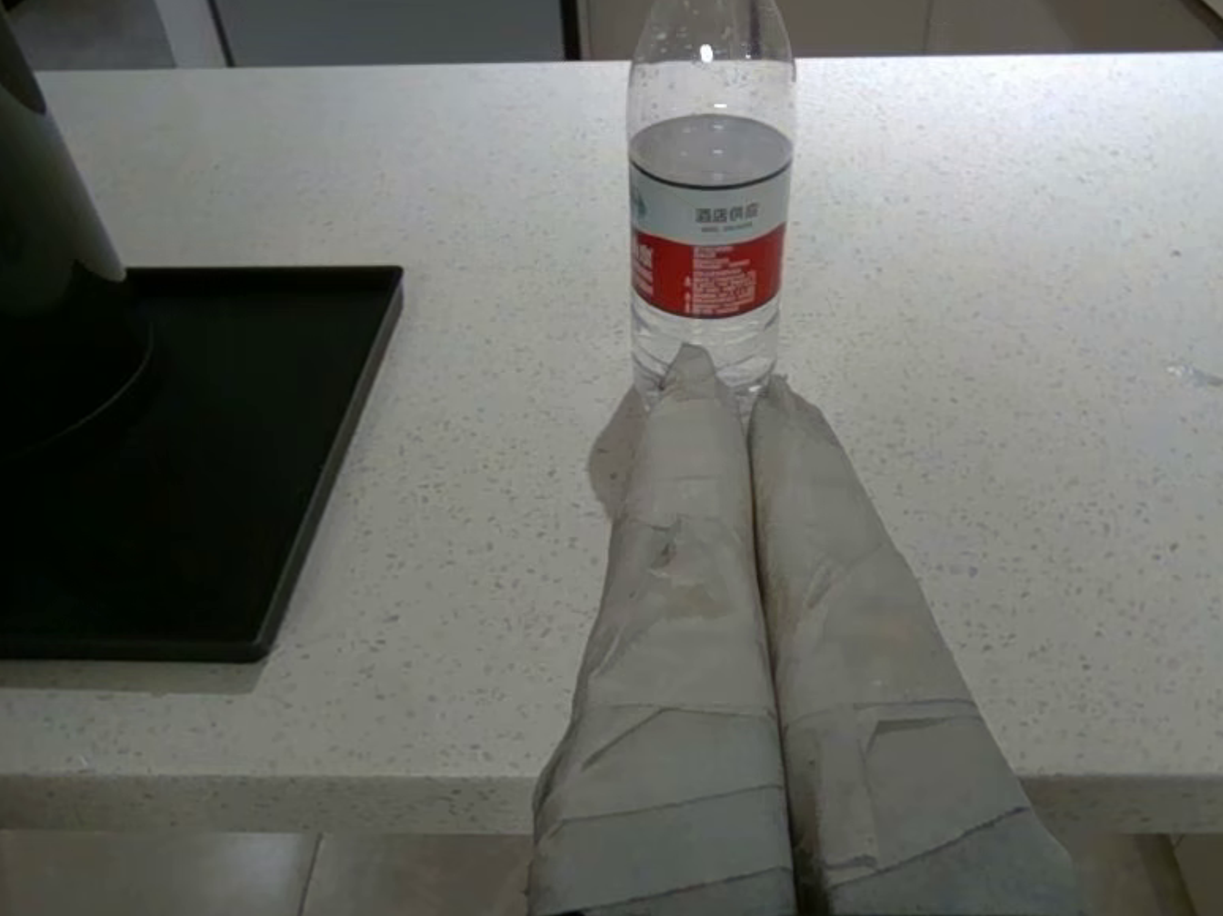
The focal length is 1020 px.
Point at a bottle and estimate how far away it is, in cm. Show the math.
Position in the image: (710, 70)
Endpoints: (631, 160), (790, 160)
Size in the image = 790 - 631 = 159 px
Actual size: about 5.8 cm
Distance from the camera = focal length * actual size / size in the image = 1020 * 5.8 / 159 = 37.2 cm
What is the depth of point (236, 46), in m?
1.732
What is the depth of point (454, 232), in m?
0.566
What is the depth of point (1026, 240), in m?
0.543
